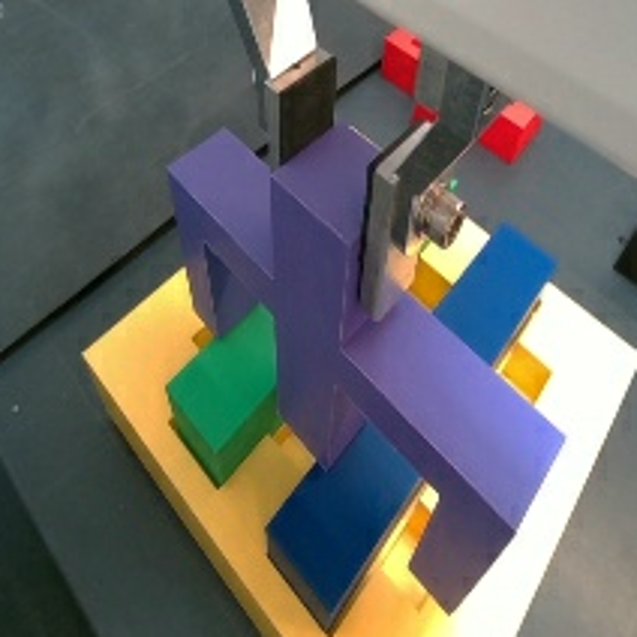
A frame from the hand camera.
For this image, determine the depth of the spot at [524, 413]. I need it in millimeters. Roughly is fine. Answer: Roughly 140 millimetres.
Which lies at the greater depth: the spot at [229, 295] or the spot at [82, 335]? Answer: The spot at [82, 335].
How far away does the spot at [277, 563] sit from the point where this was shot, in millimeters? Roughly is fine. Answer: Roughly 201 millimetres.
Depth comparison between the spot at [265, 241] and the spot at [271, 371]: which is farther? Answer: The spot at [271, 371].
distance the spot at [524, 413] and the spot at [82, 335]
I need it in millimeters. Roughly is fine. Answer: Roughly 292 millimetres.
